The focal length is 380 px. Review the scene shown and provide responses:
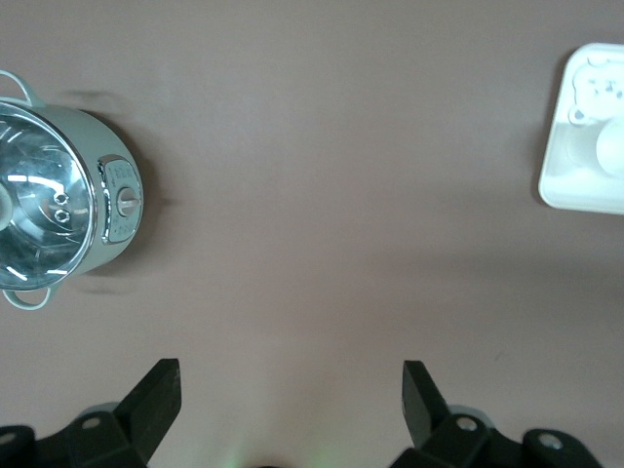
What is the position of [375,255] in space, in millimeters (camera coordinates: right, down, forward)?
(96, 28, 597)

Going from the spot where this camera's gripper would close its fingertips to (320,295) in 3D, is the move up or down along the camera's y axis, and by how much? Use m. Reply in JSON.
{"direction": "down", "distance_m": 0.032}

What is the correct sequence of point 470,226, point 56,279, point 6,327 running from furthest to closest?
point 6,327 > point 470,226 > point 56,279

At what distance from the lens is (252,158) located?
1.888 ft

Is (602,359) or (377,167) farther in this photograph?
(602,359)

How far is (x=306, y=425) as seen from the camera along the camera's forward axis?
2.211 ft

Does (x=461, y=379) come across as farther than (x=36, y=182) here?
Yes

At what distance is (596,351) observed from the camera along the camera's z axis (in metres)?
0.61

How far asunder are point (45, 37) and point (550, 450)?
73.7 cm

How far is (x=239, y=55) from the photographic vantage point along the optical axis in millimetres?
543

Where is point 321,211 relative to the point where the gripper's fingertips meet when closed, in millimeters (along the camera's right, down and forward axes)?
(20, -104, 423)

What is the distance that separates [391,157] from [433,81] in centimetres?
12.0

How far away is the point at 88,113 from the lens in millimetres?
575

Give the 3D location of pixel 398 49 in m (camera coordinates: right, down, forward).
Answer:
(0.117, -0.266, 0.529)

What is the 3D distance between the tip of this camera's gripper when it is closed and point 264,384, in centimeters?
53.9

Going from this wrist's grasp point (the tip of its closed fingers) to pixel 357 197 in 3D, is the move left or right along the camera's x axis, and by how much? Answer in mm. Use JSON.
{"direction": "right", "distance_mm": 75}

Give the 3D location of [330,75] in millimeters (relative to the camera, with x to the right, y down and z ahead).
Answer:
(21, -234, 542)

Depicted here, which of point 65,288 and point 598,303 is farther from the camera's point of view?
point 65,288

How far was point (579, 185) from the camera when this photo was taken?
21.39 inches

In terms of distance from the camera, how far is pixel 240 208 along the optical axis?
1.949ft

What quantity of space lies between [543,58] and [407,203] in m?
0.27

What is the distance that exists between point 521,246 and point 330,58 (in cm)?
40.2

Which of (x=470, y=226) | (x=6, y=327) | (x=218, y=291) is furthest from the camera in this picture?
(x=6, y=327)

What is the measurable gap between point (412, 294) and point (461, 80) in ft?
1.08

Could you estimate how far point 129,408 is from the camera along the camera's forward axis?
0.383 ft

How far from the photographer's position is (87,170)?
1.510 feet

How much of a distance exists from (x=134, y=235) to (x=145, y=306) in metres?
0.14
